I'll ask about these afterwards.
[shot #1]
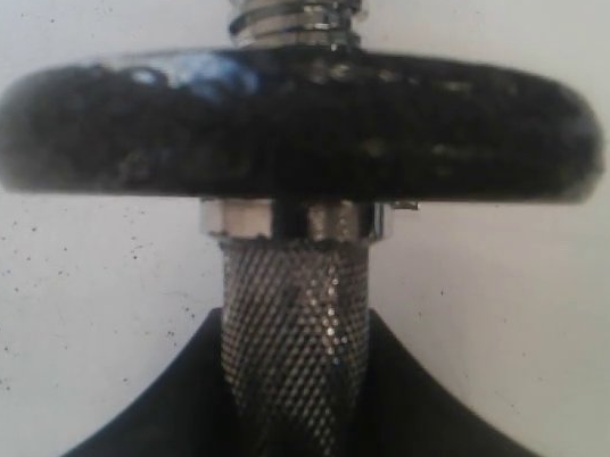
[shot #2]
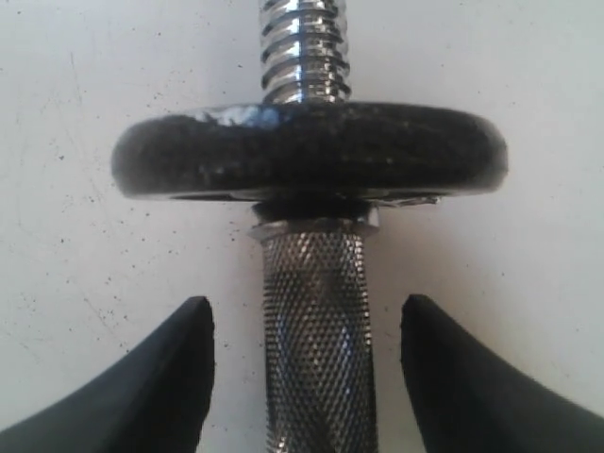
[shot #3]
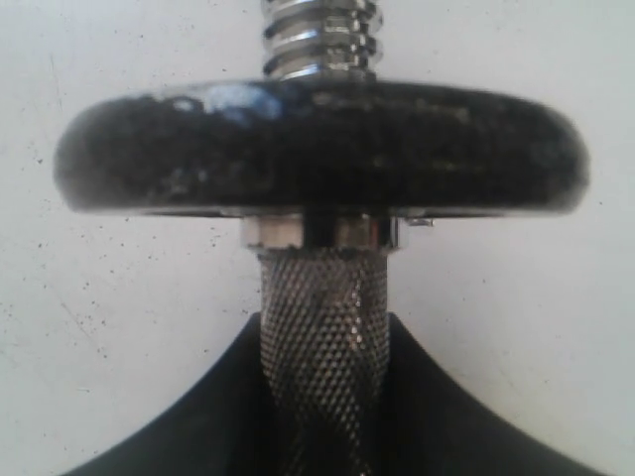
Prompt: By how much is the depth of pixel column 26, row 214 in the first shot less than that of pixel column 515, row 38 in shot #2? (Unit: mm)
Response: 35 mm

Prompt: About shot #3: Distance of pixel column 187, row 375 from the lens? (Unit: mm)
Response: 137 mm

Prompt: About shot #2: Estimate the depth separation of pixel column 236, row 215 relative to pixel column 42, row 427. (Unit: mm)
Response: 70 mm

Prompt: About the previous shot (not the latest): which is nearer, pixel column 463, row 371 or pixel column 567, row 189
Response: pixel column 463, row 371

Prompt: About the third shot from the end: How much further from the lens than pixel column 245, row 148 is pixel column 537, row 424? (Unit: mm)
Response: 112 mm

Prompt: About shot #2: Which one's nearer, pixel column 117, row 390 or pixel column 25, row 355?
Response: pixel column 117, row 390

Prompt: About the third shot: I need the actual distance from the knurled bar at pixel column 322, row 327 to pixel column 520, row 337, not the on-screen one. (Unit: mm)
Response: 105 mm

